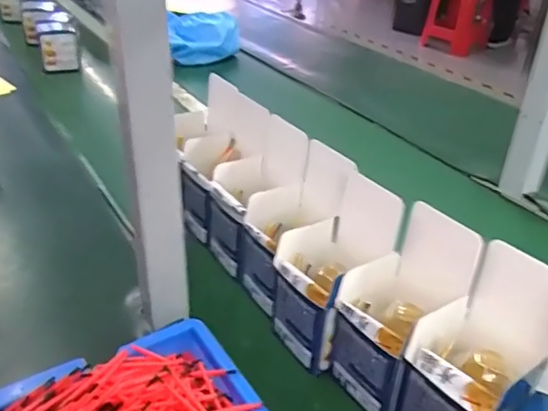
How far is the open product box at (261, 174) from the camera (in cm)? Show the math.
Edges: (233, 198), (304, 132)
Real span ≈ 12.0 cm
Span in the image = sqrt((304 - 233)^2 + (198 - 132)^2) = 97 px
Focal length ≈ 540 px
Distance = focal length * real span / span in the image = 540 * 12.0 / 97 = 66.8 cm
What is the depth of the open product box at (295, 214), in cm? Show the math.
Edges: (333, 149), (246, 289)
Real span ≈ 18.9 cm
Span in the image = sqrt((333 - 246)^2 + (289 - 149)^2) = 165 px
Distance = focal length * real span / span in the image = 540 * 18.9 / 165 = 61.9 cm
